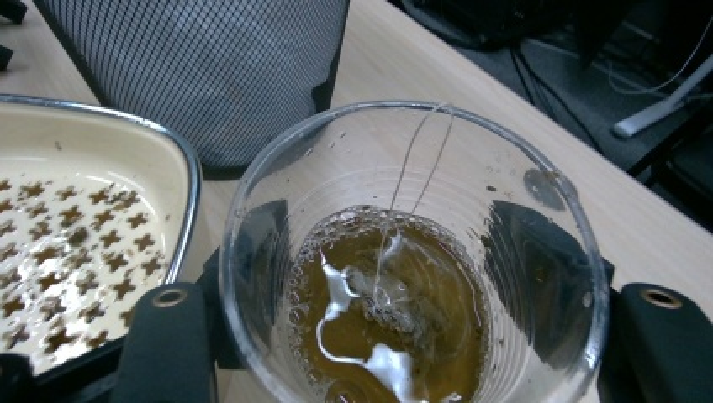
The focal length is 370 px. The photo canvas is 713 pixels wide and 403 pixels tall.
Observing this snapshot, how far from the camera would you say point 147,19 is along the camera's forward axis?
0.196 meters

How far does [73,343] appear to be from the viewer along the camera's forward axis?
0.380 ft

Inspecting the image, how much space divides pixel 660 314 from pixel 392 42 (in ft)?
1.418

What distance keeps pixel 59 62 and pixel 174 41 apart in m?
0.233

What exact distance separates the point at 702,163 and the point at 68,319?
989mm

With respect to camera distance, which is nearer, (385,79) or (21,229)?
(21,229)

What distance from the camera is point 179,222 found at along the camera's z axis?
124mm

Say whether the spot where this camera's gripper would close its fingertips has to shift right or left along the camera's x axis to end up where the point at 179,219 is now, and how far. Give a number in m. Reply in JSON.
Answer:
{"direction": "left", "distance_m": 0.070}

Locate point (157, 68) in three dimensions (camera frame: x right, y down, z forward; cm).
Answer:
(-12.1, -8.1, 22.1)

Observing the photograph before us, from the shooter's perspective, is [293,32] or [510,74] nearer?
[293,32]

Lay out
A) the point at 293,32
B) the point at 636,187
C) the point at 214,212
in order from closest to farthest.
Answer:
the point at 293,32 → the point at 214,212 → the point at 636,187

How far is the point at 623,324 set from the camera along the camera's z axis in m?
0.065

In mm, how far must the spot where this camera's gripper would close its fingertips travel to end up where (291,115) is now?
200

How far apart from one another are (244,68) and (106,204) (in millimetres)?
124

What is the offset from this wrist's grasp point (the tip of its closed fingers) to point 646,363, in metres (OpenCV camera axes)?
(0.036, 0.018, -0.057)

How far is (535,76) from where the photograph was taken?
1.583m

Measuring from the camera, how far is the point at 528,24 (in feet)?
5.469

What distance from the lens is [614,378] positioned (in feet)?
0.218

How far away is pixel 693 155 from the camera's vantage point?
734 mm

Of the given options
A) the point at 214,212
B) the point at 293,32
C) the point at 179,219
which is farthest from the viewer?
the point at 214,212

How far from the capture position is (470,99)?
1.285 ft

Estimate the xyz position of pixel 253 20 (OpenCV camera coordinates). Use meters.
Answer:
(-0.059, -0.104, 0.210)

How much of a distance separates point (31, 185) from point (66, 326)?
6.6 cm

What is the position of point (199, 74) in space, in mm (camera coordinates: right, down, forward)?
(-97, -78, 225)

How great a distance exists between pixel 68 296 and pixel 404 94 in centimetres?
33.1

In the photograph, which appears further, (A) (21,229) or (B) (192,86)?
(B) (192,86)

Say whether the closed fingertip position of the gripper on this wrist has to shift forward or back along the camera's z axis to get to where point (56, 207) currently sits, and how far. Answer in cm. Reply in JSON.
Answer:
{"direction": "forward", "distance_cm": 3.0}
